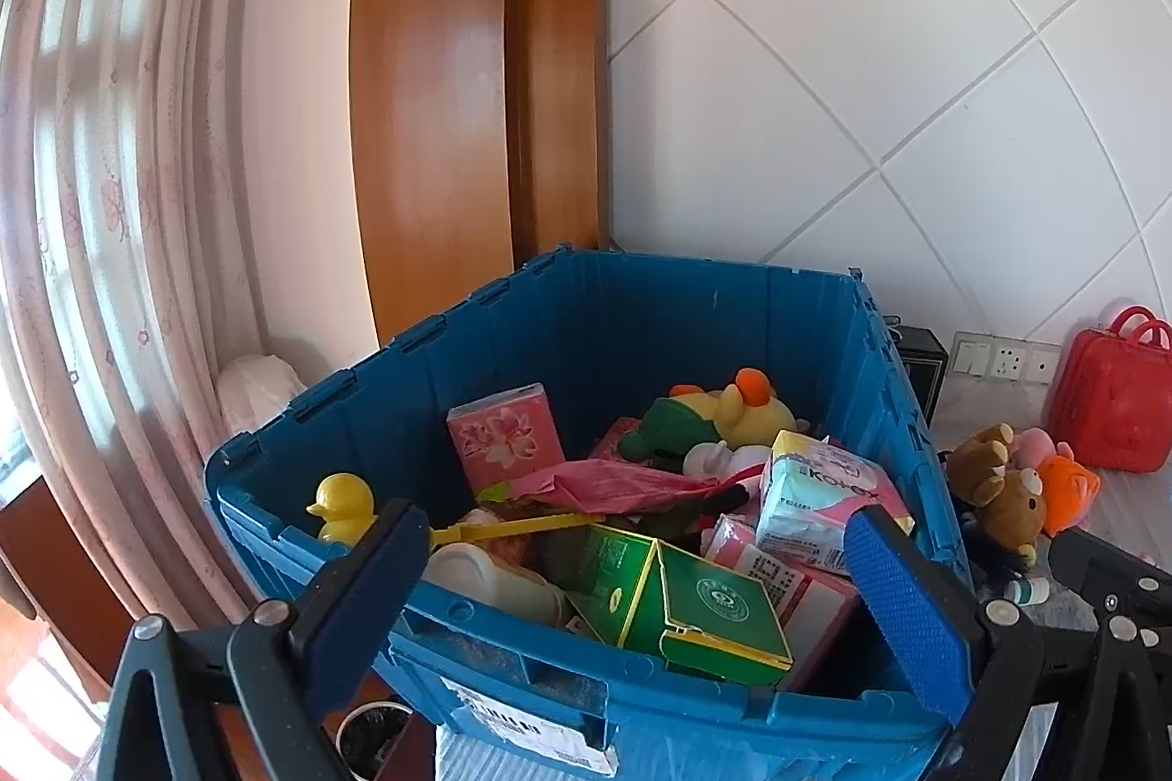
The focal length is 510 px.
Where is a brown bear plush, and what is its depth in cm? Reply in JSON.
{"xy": [991, 486], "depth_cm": 47.6}
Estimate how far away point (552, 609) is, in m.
0.266
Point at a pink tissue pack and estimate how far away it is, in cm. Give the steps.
Position in the image: (507, 434)
Opposite edges: (458, 458), (553, 422)
Span in pixels = √((553 - 458)² + (458 - 422)²) = 102 px
Real span ≈ 8.6 cm
Distance from the camera = focal length × real span / span in pixels = 510 × 8.6 / 102 = 43.0 cm
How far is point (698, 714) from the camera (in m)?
0.135
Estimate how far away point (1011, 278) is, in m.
0.680
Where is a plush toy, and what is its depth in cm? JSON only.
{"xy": [715, 417], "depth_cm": 52.4}
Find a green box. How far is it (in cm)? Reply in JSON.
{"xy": [691, 602], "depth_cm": 15.4}
